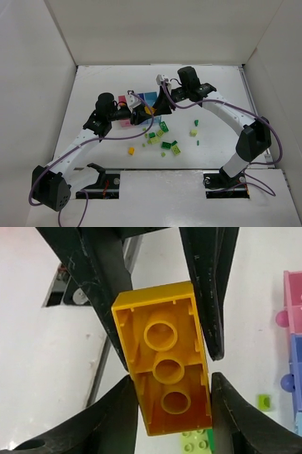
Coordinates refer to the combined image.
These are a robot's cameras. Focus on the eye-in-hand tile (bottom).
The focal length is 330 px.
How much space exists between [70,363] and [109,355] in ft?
0.19

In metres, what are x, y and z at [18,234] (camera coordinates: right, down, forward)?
(-0.243, -0.196, 0.631)

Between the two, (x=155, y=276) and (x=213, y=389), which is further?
(x=155, y=276)

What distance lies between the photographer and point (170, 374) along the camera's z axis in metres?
0.14

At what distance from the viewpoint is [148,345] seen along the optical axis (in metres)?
0.13

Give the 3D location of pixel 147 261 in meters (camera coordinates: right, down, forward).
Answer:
(-0.005, -0.120, 0.498)

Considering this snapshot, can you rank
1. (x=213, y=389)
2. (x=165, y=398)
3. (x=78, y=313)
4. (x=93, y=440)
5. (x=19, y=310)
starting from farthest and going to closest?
(x=19, y=310), (x=78, y=313), (x=165, y=398), (x=213, y=389), (x=93, y=440)

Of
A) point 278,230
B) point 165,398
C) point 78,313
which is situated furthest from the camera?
point 78,313

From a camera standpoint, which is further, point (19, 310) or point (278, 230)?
point (19, 310)

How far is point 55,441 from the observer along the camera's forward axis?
7.9 cm

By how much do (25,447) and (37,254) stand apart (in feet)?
1.86

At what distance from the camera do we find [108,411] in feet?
0.33

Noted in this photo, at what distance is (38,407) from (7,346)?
123mm

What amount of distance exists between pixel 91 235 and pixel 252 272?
34.0 centimetres

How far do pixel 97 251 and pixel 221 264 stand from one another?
0.06 meters

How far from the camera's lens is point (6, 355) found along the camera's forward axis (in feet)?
1.70

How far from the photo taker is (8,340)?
0.53 m

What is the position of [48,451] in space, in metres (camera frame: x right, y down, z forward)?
(-0.021, 0.023, 0.070)

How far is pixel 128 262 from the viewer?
512mm

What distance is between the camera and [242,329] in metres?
0.40

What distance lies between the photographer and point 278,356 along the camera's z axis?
37.3cm

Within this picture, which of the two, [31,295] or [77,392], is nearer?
[77,392]
